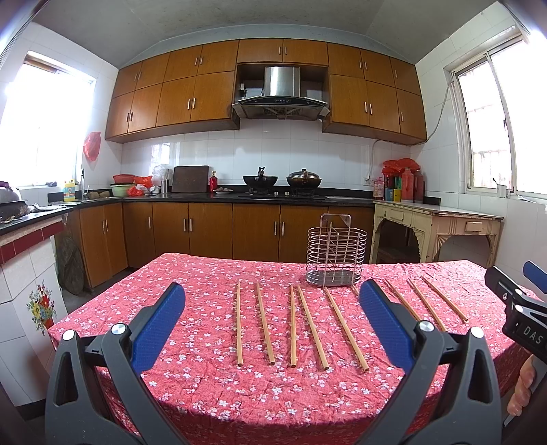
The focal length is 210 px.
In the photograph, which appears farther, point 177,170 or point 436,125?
point 177,170

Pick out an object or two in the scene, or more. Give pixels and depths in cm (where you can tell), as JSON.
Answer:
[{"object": "desk", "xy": [212, 394], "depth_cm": 17.5}, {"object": "wire utensil holder", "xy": [337, 255]}]

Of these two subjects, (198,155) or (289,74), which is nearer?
(289,74)

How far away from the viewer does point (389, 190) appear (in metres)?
1.949

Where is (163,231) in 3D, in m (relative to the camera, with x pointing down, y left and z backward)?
(0.080, 0.960, -1.670)

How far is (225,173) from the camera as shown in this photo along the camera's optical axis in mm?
2135

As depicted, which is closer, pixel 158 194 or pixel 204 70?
pixel 204 70

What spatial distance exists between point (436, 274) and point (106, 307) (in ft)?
2.889

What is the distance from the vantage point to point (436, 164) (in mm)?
1572

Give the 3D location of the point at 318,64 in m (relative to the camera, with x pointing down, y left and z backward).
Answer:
(-1.521, -0.440, -1.581)

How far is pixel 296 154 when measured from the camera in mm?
2091

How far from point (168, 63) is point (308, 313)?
2.538 metres

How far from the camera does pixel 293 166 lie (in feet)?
6.919

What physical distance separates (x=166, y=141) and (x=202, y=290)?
2259 millimetres

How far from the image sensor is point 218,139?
82.06 inches

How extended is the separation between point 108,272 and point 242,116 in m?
1.993

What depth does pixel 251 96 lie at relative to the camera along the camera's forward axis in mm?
1995

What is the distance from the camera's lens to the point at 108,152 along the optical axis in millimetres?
1865
